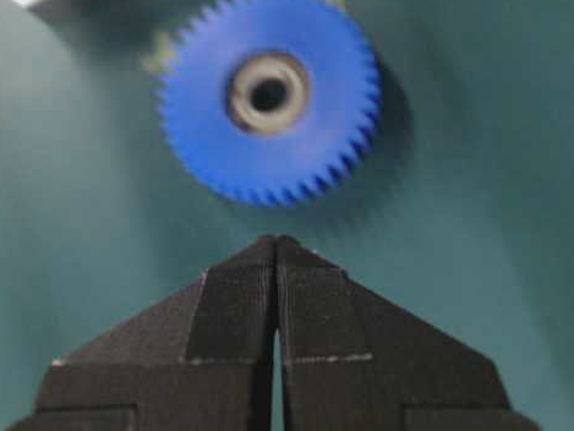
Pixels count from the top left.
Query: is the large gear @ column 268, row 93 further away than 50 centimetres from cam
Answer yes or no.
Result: no
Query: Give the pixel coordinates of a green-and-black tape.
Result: not visible
